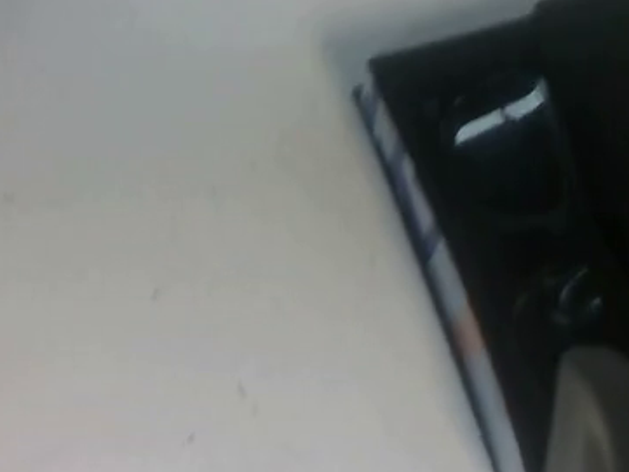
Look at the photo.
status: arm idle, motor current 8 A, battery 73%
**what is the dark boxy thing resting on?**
it looks like it's resting on a plain white surface.

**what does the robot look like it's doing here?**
probably handling a black boxy object

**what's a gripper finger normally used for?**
it's used for grasping and holding things.

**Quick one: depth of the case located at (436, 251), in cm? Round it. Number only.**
35

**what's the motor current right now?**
8 A

